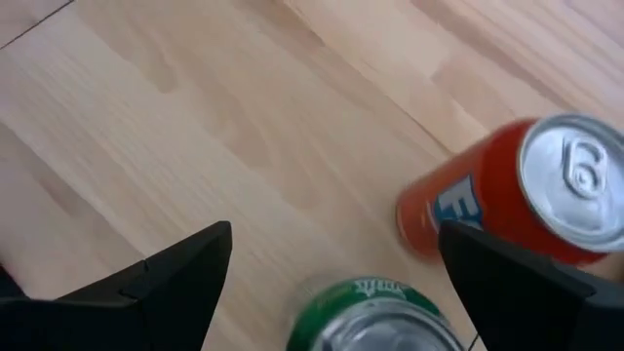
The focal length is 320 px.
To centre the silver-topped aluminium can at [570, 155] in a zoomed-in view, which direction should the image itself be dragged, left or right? Left.
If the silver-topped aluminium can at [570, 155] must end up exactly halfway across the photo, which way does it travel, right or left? Left.
